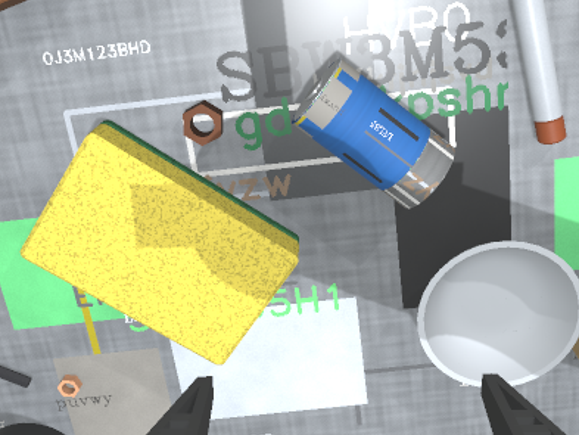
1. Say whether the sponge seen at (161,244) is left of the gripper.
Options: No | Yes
Yes
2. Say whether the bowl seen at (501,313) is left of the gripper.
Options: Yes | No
No
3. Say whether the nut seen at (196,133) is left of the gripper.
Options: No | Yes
Yes
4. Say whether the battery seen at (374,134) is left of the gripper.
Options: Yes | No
No
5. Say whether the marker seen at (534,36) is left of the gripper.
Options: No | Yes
No
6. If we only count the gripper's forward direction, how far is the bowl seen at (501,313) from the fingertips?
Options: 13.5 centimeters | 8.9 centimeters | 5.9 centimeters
13.5 centimeters
